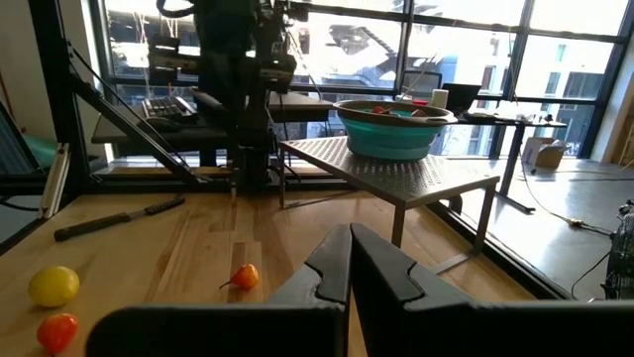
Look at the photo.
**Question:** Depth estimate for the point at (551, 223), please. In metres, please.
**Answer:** 2.65 m

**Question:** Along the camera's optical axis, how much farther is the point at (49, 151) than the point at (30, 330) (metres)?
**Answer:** 2.36 m

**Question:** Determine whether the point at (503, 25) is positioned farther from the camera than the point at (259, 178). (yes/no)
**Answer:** Yes

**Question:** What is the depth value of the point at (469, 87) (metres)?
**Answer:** 2.64 m

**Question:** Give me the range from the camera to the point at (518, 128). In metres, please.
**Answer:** 2.77 m

